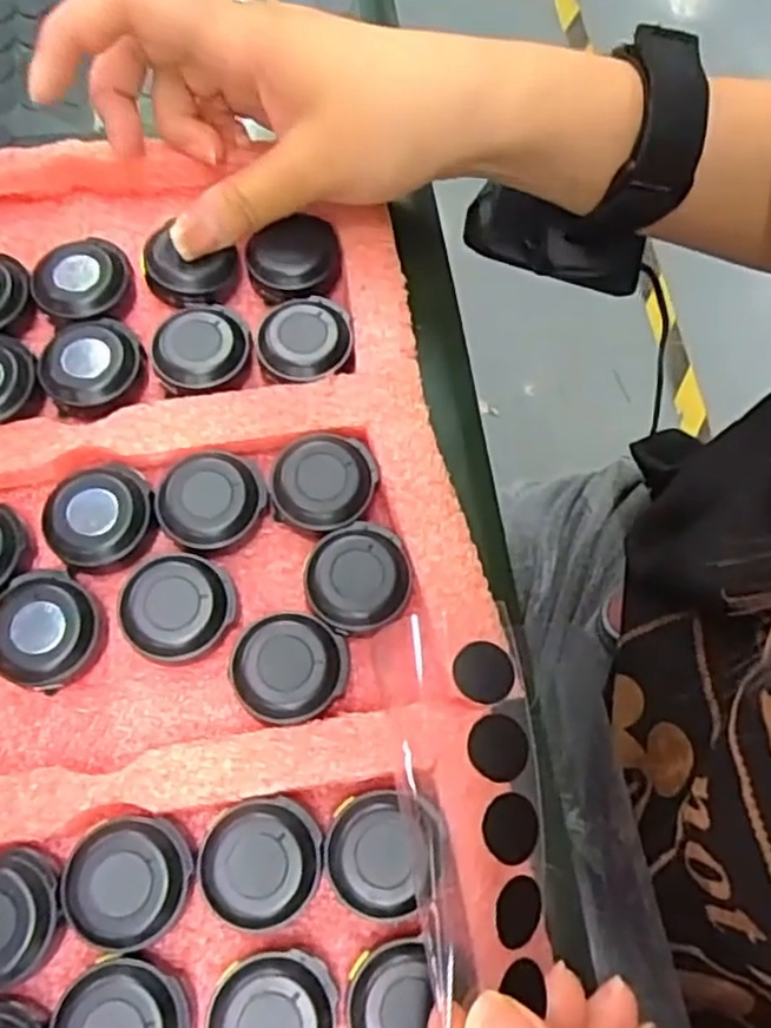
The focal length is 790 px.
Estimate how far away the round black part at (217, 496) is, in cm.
22.6
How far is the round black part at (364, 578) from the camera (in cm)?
22.0
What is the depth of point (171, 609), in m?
0.209
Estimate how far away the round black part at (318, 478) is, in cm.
22.7
